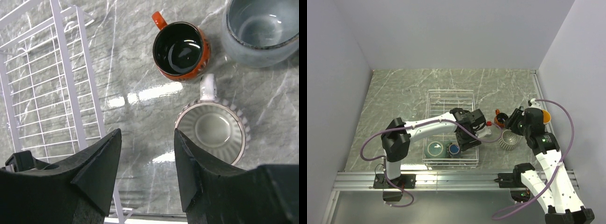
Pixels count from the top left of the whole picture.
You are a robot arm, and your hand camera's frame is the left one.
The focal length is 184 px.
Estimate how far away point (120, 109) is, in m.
0.362
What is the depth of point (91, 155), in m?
0.090
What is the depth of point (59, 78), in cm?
42.5
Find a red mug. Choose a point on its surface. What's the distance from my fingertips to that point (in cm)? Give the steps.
Where the fingertips would meet: at (146, 133), depth ≈ 14.9 cm
Red mug: at (179, 49), depth ≈ 29.3 cm
Ahead = object depth − fingertip depth = 29.3 − 14.9 = 14.4 cm
Right of the fingertips ≈ 4.9 cm
Down from the fingertips ≈ -11.7 cm
Distance = √(ahead² + right² + down²) = √(14.4² + 4.9² + (-11.7)²) = 19.2 cm
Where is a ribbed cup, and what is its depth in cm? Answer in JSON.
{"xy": [212, 131], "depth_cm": 29.3}
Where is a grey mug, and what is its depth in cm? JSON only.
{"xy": [259, 28], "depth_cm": 25.8}
